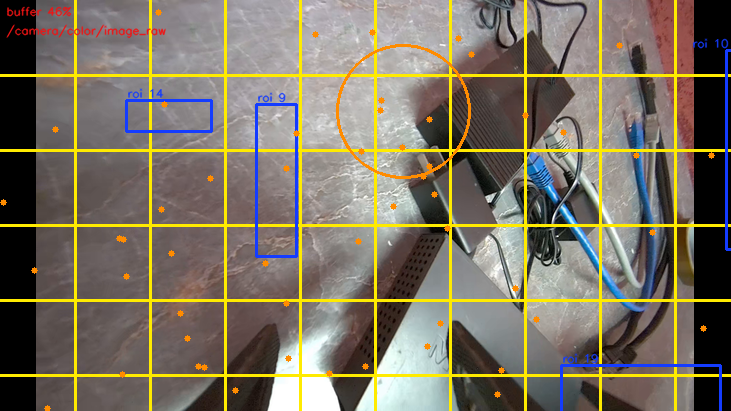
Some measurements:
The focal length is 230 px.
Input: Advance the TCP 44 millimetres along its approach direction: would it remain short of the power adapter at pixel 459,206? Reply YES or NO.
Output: YES
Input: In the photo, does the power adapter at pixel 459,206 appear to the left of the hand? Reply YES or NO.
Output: NO
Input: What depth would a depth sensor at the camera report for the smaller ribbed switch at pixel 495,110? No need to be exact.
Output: about 165 millimetres
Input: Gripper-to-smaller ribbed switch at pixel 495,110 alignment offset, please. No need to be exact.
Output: 97 millimetres to the right and 69 millimetres up
